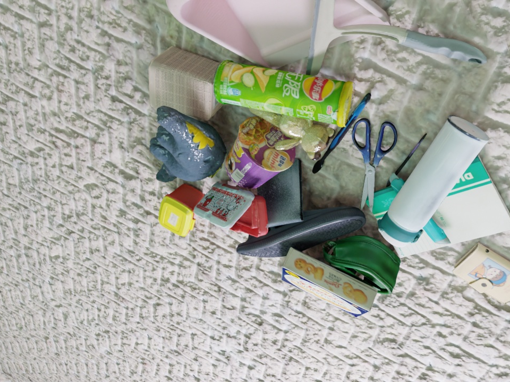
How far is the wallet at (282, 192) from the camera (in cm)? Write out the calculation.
Edge pixels: (295, 158), (296, 222)
Actual size ≈ 11.9 cm
Size in the image = √((296 − 295)² + (222 − 158)²) = 64 px
Focal length ≈ 490 px
Depth = focal length × actual size ÷ size in the image = 490 × 11.9 ÷ 64 = 91.1 cm
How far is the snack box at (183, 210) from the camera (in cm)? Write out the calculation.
Edge pixels: (186, 183), (172, 232)
Actual size ≈ 10.9 cm
Size in the image = √((186 − 172)² + (232 − 183)²) = 51 px
Depth = focal length × actual size ÷ size in the image = 490 × 10.9 ÷ 51 = 104.7 cm
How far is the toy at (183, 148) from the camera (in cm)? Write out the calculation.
Edge pixels: (149, 147), (225, 147)
Actual size ≈ 14.1 cm
Size in the image = 225 − 149 = 76 px
Depth = focal length × actual size ÷ size in the image = 490 × 14.1 ÷ 76 = 90.9 cm
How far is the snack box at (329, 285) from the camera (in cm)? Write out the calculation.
Edge pixels: (283, 261), (372, 305)
Actual size ≈ 19.7 cm
Size in the image = √((372 − 283)² + (305 − 261)²) = 99 px
Depth = focal length × actual size ÷ size in the image = 490 × 19.7 ÷ 99 = 97.5 cm
